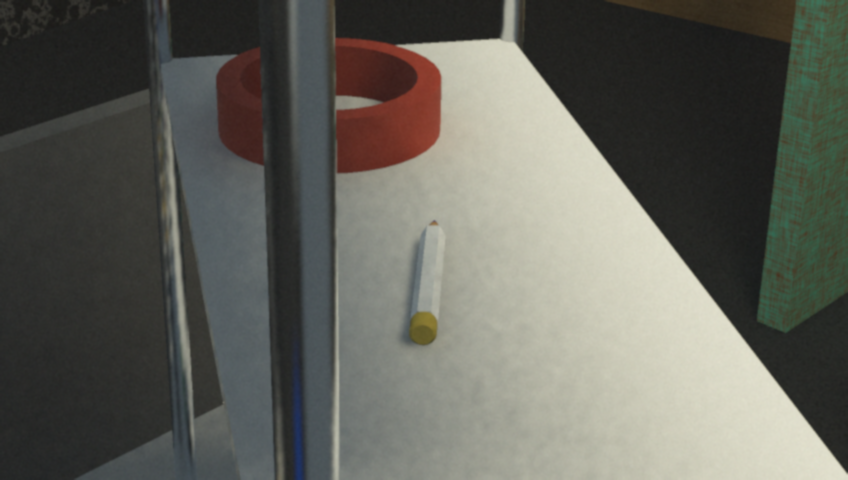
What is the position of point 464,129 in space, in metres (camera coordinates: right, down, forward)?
(0.018, -0.048, 0.699)

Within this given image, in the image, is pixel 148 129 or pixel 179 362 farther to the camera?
pixel 148 129

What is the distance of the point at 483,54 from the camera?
2.568 ft

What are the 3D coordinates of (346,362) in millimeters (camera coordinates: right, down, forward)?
(-25, 40, 523)

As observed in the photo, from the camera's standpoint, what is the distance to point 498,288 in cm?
57.0

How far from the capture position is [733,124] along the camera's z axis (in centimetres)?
343.8

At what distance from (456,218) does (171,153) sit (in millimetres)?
218

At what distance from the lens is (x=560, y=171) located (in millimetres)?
660

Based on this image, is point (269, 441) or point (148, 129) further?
point (148, 129)

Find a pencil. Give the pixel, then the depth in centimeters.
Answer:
[427, 285], 55.3 centimeters

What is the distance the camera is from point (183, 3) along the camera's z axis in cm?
410.5

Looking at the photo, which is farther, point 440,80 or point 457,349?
point 440,80

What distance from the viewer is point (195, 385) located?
1.151m

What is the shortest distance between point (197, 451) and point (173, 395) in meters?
0.149

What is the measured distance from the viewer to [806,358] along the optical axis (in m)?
2.572

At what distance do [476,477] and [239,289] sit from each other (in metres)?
0.138

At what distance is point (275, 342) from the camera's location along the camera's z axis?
0.909ft

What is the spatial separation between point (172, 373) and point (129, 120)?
24.1 centimetres
